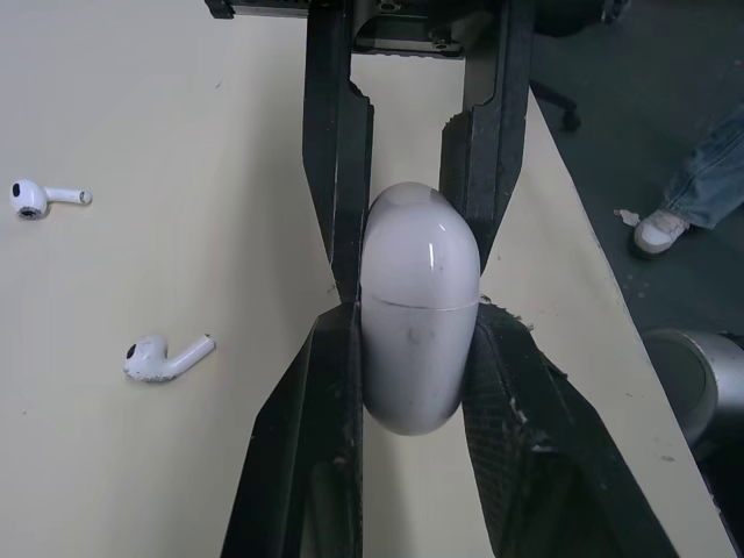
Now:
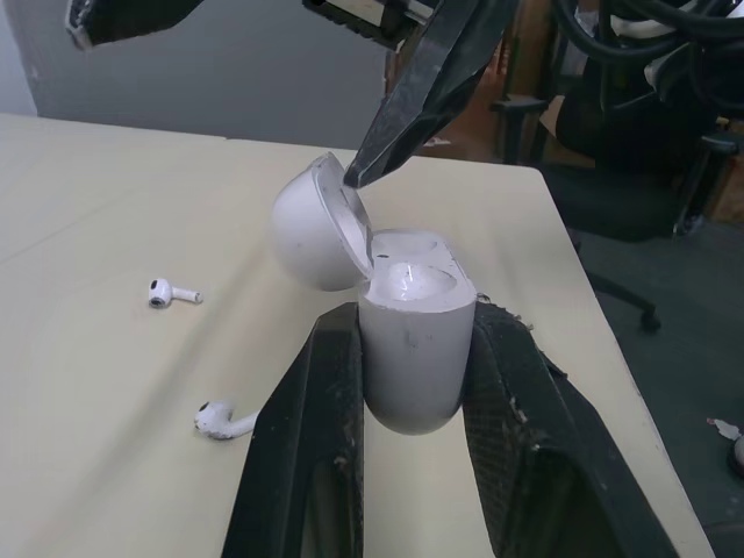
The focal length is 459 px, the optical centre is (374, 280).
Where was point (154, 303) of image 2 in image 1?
[25, 215]
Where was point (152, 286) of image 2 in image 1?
[15, 192]
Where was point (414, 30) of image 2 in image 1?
moved
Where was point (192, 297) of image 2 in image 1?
[75, 197]
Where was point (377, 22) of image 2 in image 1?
moved
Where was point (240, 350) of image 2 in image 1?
[156, 261]
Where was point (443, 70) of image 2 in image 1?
moved
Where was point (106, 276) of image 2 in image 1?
out of view
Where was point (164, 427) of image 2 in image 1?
[88, 378]
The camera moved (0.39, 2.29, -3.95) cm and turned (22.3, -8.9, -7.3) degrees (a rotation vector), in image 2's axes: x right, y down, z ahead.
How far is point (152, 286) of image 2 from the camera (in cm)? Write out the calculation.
In image 1: (15, 192)
Lens distortion: small
With the camera's turn undone = (15, 192) rotated by (-22.3, 8.9, 7.3) degrees = (124, 336)
Shift in y = 336 - 286 = 50 px
Pixels from centre = 336 - 280 = 56 px
Depth = (focal length × move down - pixels from centre × move ahead) / shift = (459 × 2.29 - 56 × (-3.95)) / 50 = (1051.11 - (-221.2)) / 50 = 1272.31 / 50 = 25.4 cm
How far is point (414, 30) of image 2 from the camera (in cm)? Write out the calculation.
In image 1: it moved, so can't triangulate
Estimated depth ≈ 12.0 cm
